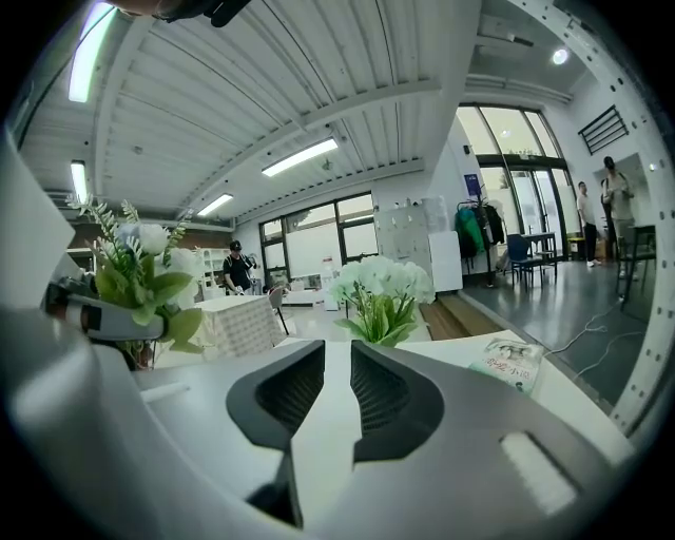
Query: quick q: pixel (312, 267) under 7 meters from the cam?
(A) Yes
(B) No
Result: A
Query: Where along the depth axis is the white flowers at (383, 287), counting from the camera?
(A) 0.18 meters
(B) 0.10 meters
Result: A
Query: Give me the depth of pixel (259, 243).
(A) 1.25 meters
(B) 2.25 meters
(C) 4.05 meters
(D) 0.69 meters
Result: C
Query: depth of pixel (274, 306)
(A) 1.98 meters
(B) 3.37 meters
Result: A
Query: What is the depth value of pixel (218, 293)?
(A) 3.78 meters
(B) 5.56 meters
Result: A
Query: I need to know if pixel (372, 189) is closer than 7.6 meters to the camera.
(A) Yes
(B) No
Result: A
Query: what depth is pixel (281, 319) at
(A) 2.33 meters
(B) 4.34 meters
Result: A
